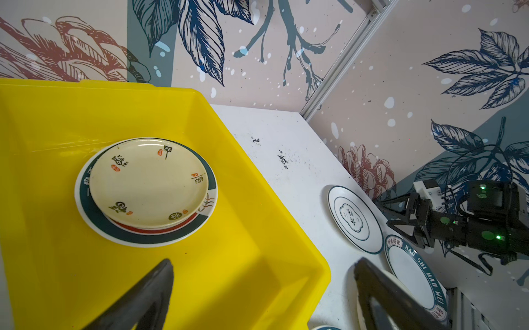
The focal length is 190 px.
- Is the strip of image to the left of the teal-red rimmed plate @ [94, 217] wider than the strip to its right?
- No
- Which half of the photo, left or right, would you crop off to get rid of the part of the teal-red rimmed plate @ [94, 217]?
- Left
